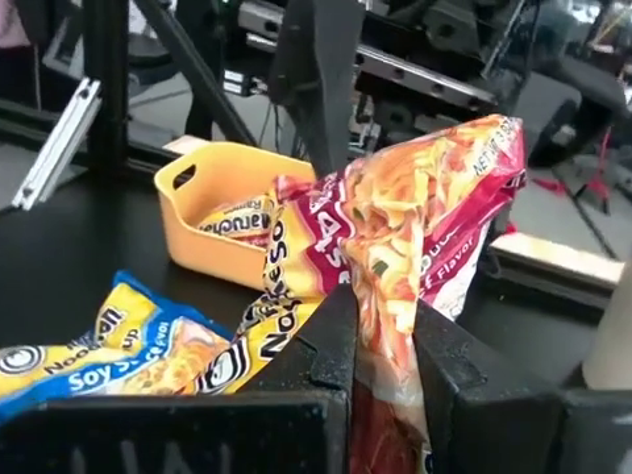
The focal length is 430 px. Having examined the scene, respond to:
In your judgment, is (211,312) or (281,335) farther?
(211,312)

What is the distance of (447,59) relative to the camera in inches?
7.63

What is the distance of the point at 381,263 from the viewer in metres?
0.088

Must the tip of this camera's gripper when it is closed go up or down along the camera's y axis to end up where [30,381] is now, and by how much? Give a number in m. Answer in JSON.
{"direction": "down", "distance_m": 0.058}

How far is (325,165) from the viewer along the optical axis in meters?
0.149

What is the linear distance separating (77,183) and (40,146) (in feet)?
0.287

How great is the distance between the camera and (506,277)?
46.2cm

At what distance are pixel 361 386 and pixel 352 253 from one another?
2.8 cm

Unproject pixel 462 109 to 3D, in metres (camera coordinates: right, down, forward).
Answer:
(0.072, -0.062, 0.205)

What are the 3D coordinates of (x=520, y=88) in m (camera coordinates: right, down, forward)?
(0.088, -0.064, 0.179)

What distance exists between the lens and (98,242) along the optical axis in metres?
0.401

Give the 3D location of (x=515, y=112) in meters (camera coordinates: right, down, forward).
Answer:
(0.086, -0.053, 0.179)

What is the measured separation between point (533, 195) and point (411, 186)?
11.610 feet

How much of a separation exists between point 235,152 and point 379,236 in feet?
1.240

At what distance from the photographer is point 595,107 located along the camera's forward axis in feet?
0.631

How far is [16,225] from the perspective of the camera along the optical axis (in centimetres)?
39.8

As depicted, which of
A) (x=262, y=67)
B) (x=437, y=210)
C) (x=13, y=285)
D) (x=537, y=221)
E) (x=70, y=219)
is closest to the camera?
(x=437, y=210)

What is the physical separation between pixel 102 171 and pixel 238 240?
244 mm

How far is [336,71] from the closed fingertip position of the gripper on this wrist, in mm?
95

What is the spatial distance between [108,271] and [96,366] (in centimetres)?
14.4

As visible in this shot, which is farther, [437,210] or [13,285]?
[13,285]

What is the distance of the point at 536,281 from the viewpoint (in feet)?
1.546

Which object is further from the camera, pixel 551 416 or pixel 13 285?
pixel 13 285

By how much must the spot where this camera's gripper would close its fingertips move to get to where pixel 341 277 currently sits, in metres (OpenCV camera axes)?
(-0.009, -0.007, 0.002)

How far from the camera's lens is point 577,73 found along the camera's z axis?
0.183m

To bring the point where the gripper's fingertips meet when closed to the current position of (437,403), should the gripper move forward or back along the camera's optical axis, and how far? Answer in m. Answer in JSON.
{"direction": "back", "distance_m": 0.044}

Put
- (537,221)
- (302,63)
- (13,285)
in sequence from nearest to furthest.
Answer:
(302,63) → (13,285) → (537,221)
